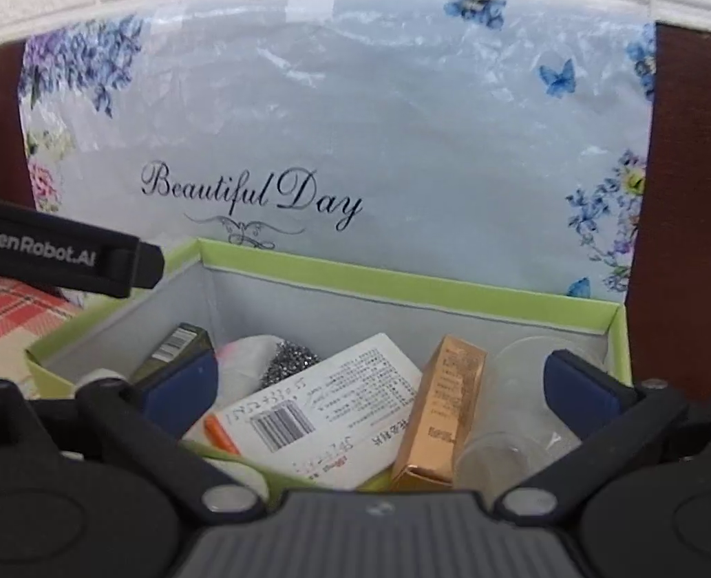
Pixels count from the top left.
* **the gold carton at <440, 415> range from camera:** 0.224 m
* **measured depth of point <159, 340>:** 0.314 m
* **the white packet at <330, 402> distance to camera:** 0.250 m
